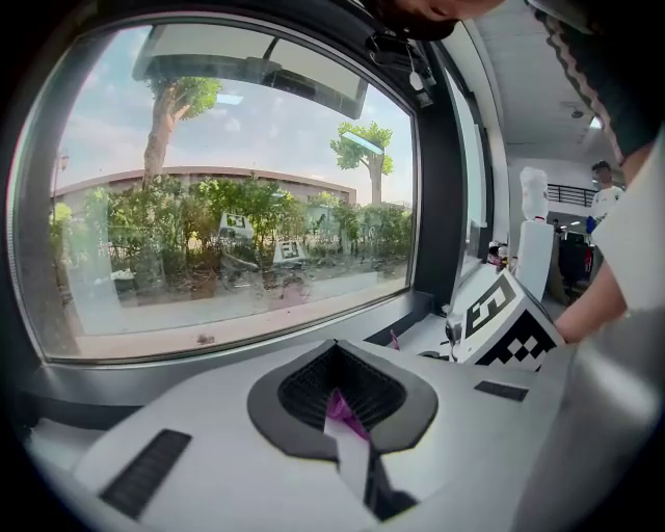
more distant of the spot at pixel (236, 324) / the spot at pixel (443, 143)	spot at pixel (443, 143)
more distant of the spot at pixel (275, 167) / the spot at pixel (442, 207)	spot at pixel (442, 207)
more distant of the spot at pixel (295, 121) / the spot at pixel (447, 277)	spot at pixel (447, 277)
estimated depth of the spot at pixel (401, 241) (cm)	40.4
